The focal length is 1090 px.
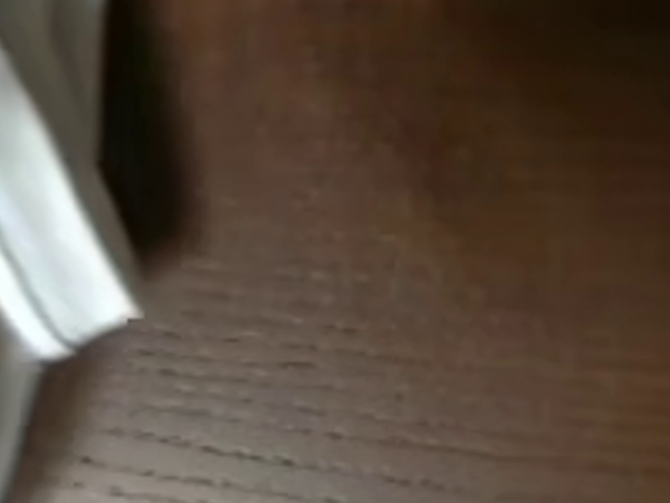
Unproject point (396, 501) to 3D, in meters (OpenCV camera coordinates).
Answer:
(0.011, 0.044, 0.190)

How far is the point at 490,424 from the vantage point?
0.188 m

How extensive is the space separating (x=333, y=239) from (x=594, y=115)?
0.158 ft

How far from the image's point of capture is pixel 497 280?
0.186 meters

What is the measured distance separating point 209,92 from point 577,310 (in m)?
0.073

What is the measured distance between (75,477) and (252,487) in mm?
33

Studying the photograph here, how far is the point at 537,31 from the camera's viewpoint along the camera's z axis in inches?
7.22

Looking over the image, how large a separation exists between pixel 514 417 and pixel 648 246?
0.036 m

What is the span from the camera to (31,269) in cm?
16.5

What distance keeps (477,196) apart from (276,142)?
0.117 feet

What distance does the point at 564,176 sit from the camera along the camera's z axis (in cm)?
18.4

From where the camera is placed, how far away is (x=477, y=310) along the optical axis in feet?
0.614

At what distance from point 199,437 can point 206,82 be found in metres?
0.063

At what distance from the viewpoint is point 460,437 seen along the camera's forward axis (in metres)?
0.189

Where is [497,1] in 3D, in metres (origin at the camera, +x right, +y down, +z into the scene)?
(0.027, -0.042, 0.184)

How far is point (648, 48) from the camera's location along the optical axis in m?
0.182

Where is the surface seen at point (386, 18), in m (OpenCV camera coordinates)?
(0.009, -0.039, 0.186)

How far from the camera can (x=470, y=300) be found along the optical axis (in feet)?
0.614
